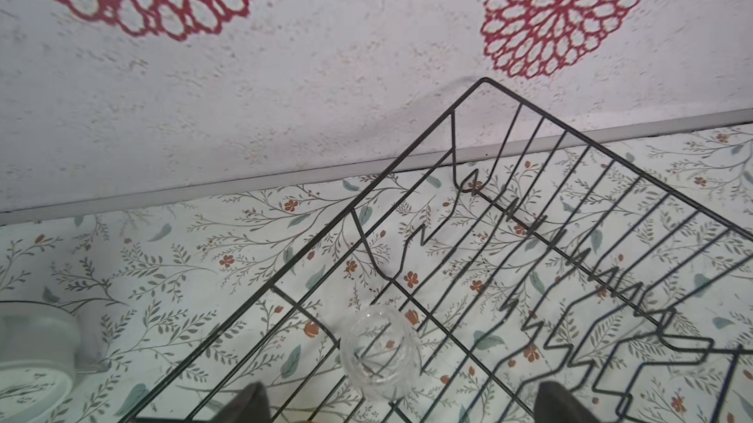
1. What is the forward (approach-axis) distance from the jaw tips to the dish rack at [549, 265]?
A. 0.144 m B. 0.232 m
B
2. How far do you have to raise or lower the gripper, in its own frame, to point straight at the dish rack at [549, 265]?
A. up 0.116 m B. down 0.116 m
B
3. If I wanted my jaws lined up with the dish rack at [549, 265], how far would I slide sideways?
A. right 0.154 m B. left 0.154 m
A
